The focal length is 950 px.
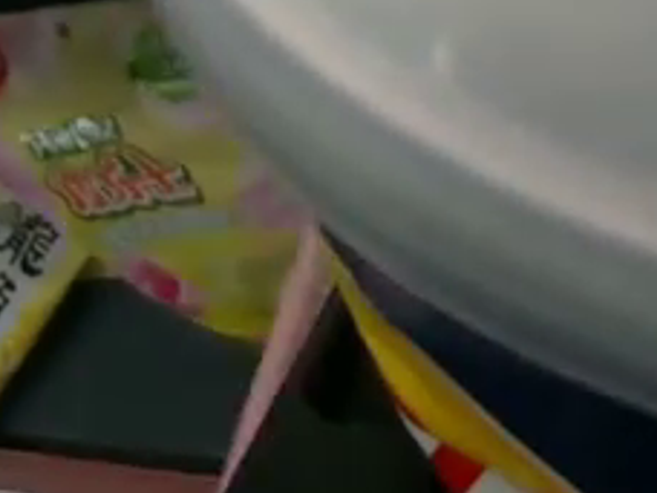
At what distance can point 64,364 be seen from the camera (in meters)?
0.574

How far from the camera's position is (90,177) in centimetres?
42.4

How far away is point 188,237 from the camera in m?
0.432

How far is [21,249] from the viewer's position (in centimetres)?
58.9

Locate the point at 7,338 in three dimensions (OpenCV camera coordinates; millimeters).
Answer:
(-166, 48, 563)

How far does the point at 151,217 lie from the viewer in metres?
0.431

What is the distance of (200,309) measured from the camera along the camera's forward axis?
0.482 m

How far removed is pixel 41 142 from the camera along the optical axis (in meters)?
0.420

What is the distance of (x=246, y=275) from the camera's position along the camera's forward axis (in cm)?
44.4

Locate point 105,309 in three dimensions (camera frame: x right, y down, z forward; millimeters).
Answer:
(-120, 34, 575)

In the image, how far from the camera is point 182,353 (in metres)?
0.537
